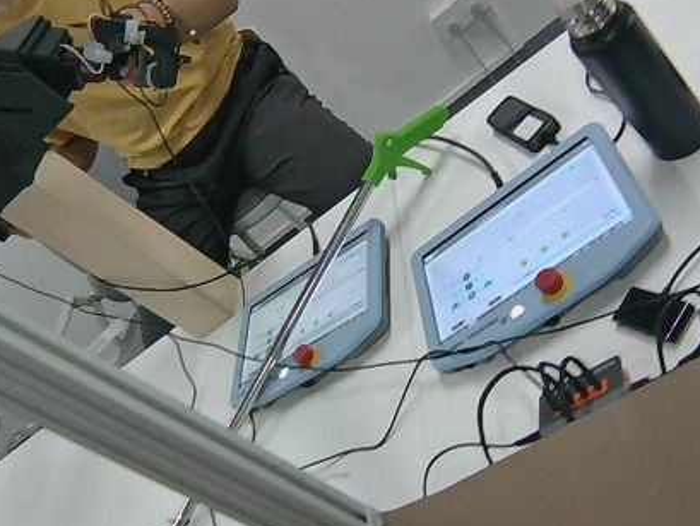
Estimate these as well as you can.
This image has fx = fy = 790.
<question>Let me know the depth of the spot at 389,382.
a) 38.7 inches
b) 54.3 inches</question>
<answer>a</answer>
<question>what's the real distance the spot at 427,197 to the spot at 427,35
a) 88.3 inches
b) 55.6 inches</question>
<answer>b</answer>
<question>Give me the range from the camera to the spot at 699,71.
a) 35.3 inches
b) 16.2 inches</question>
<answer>a</answer>
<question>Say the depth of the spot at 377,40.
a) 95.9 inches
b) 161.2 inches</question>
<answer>a</answer>
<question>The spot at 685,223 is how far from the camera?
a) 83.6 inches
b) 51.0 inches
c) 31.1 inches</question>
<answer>c</answer>
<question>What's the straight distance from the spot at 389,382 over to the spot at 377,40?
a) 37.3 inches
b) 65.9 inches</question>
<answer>b</answer>
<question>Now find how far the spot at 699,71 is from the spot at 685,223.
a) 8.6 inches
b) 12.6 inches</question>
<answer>a</answer>
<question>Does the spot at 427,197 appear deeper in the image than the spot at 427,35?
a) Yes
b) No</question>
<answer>b</answer>
